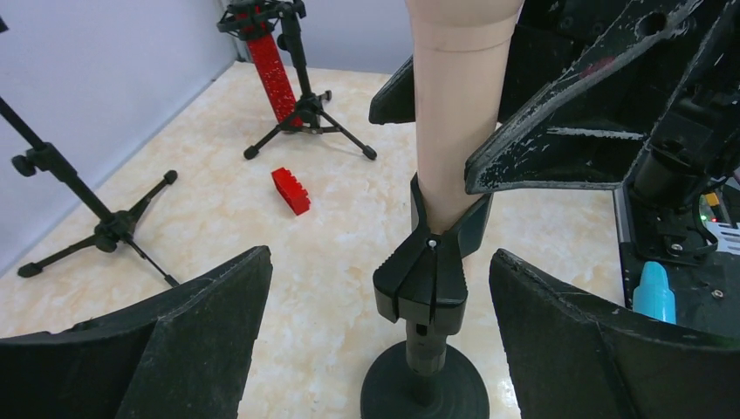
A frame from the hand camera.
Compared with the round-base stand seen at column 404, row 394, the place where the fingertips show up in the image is higher.
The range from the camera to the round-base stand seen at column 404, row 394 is 0.32 m.
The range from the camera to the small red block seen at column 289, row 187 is 0.48 m.
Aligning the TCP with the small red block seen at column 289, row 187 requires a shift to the left.
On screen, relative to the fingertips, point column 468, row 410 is lower.
